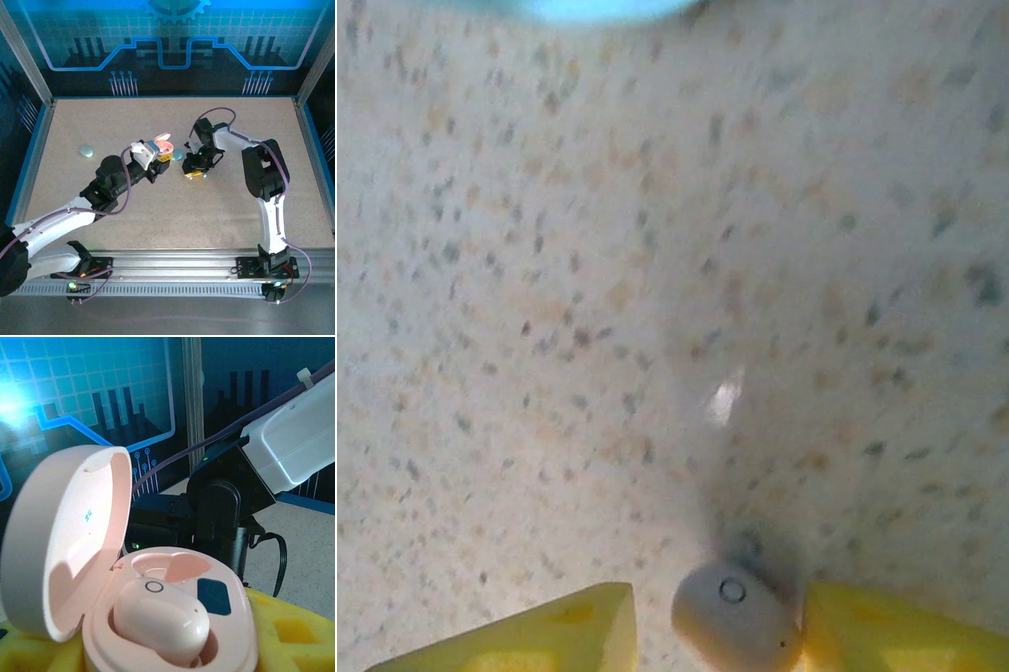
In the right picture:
Aligning the claw with the whitish-pink earbud at (x=736, y=622) in the tool frame takes 0.3 cm right and 0.1 cm down.
The whitish-pink earbud at (x=736, y=622) lies at roughly 9.2 cm from the camera.
